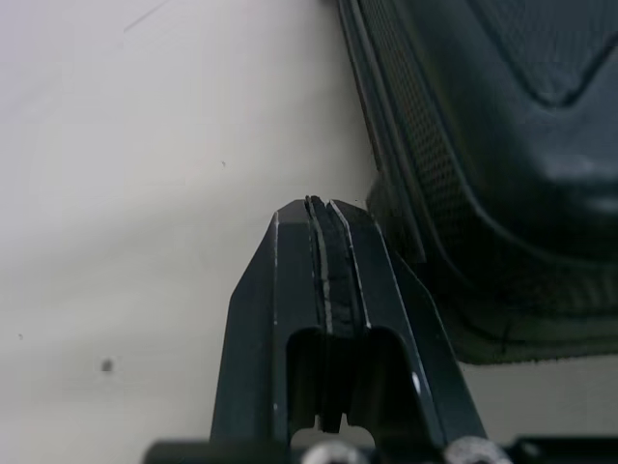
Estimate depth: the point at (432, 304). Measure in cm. ~6.2cm
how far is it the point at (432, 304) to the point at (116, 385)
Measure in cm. ~8.7cm
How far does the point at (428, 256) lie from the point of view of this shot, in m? ~0.070m
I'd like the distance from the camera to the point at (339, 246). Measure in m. ~0.067m
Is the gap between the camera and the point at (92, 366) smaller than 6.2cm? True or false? false
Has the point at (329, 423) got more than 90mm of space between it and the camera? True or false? false
